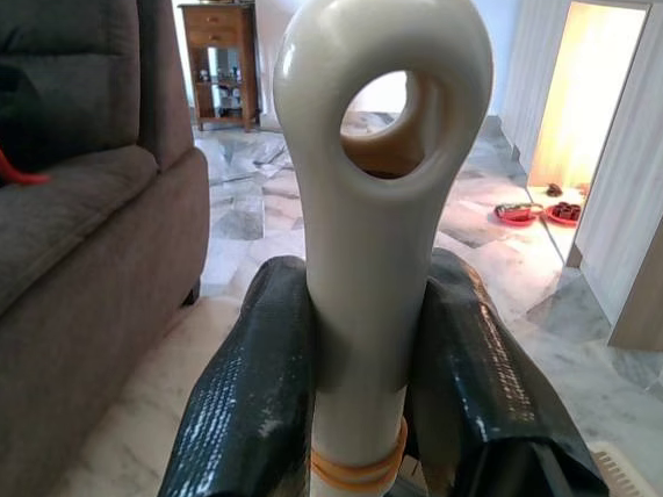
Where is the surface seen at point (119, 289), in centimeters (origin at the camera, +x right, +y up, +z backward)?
(-41.2, -8.0, -90.5)

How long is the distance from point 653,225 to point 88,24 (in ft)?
4.090

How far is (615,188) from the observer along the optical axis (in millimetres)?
1295

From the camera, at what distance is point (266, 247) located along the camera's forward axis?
1659mm

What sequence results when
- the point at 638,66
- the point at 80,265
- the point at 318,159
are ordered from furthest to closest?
1. the point at 638,66
2. the point at 80,265
3. the point at 318,159

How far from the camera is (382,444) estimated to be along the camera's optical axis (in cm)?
10.0

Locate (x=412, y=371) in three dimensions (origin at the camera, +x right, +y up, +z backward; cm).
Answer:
(1.5, -2.2, -8.5)

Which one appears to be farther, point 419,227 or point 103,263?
point 103,263

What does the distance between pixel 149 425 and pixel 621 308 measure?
3.790ft

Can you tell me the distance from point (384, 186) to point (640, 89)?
145.1 centimetres

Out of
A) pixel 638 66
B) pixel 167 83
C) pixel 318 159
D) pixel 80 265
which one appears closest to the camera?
pixel 318 159

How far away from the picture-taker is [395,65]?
61 mm

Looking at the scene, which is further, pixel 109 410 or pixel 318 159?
pixel 109 410

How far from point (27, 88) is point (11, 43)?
0.115m

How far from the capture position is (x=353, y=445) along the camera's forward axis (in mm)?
98

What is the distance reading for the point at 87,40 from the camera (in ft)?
2.840

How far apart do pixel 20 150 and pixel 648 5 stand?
1513 millimetres

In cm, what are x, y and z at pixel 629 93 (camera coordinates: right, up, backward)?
(79.7, 41.4, -127.6)

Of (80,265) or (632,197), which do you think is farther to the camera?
(632,197)

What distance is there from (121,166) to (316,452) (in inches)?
35.89

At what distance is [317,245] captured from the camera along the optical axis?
0.237ft

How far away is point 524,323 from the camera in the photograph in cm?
131.4

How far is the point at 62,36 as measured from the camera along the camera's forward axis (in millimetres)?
861
